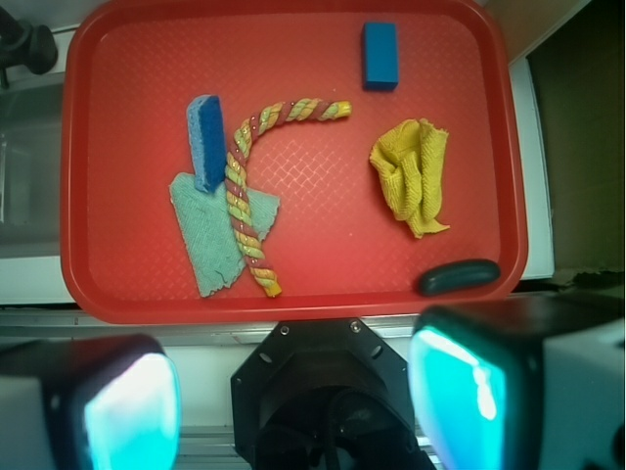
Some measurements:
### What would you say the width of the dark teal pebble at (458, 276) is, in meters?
0.024 m

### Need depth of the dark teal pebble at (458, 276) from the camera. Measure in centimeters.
27.1 cm

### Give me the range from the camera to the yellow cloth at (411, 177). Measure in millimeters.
243 mm

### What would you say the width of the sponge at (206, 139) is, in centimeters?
2.9 cm

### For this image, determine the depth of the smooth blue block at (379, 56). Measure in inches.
11.2 in

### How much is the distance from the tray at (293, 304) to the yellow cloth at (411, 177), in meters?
0.138 m

